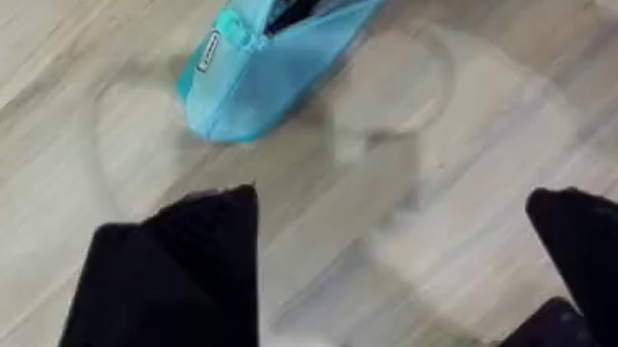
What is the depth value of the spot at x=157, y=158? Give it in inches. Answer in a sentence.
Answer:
In camera coordinates, the spot at x=157, y=158 has a depth of 18.8 inches.
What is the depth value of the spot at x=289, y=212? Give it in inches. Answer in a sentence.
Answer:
In camera coordinates, the spot at x=289, y=212 has a depth of 19.5 inches.
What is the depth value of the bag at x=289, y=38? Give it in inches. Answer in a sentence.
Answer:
In camera coordinates, the bag at x=289, y=38 has a depth of 15.2 inches.
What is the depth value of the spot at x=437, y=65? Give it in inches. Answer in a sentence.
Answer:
In camera coordinates, the spot at x=437, y=65 has a depth of 19.6 inches.
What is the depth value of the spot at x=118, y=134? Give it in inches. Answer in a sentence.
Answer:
In camera coordinates, the spot at x=118, y=134 has a depth of 18.6 inches.
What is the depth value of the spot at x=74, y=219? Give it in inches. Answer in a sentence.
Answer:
In camera coordinates, the spot at x=74, y=219 has a depth of 18.7 inches.
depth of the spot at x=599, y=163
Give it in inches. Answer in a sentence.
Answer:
From the lens, the spot at x=599, y=163 is about 20.5 inches away.
